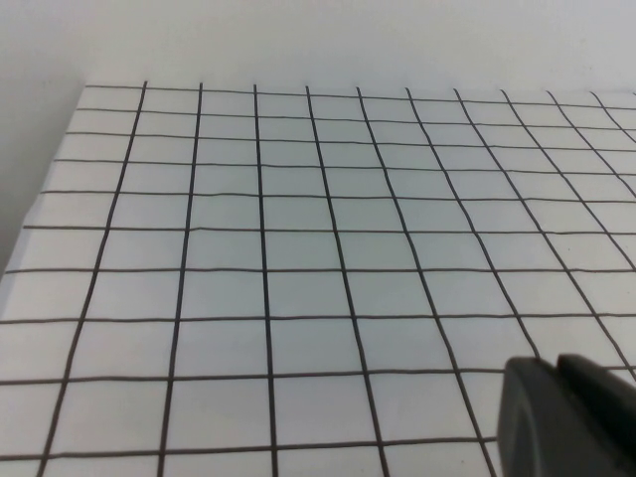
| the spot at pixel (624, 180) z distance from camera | 356mm |
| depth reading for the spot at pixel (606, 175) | 358mm |
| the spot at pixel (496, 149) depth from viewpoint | 365mm |
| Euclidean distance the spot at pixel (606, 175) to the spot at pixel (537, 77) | 93mm |
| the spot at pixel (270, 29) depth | 353mm |
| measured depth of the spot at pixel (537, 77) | 410mm |
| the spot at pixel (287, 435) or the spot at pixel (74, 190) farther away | the spot at pixel (74, 190) |
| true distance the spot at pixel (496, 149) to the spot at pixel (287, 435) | 231mm |
